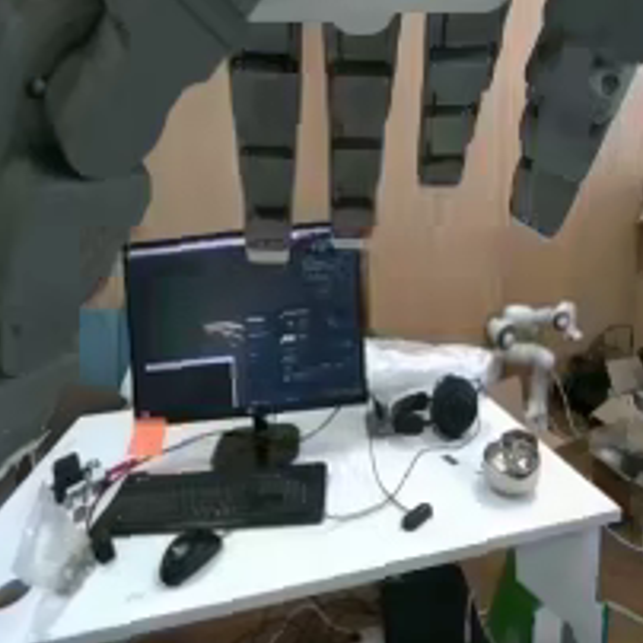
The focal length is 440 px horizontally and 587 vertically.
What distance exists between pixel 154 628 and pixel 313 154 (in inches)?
89.97

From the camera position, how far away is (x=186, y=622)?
0.659 m

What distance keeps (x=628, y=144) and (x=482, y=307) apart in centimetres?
135.9

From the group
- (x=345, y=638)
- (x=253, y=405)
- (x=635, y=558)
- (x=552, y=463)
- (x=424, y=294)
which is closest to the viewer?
(x=552, y=463)

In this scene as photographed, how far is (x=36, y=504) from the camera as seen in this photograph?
712mm

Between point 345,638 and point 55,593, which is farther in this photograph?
point 345,638

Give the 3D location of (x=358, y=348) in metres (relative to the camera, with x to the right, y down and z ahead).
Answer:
(0.085, 0.047, 1.010)

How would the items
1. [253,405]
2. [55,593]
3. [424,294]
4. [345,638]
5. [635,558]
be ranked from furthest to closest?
[424,294]
[635,558]
[345,638]
[253,405]
[55,593]

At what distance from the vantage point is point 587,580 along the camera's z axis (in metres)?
0.785

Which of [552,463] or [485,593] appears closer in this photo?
[552,463]

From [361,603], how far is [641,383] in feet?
6.043

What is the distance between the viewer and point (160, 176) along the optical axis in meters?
2.533

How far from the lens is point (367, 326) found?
8.502ft

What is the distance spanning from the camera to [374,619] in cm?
155.7

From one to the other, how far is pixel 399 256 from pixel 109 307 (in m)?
1.706

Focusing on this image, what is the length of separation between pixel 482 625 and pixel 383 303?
5.892 ft

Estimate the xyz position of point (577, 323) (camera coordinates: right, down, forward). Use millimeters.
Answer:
(1771, 8, 2930)

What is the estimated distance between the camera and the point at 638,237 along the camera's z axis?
294.5 cm

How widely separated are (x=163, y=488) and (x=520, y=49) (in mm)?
2801

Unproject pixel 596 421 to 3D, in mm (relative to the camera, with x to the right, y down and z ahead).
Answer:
(1698, 466, 2602)

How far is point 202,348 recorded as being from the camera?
3.317ft

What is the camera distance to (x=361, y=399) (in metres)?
1.012
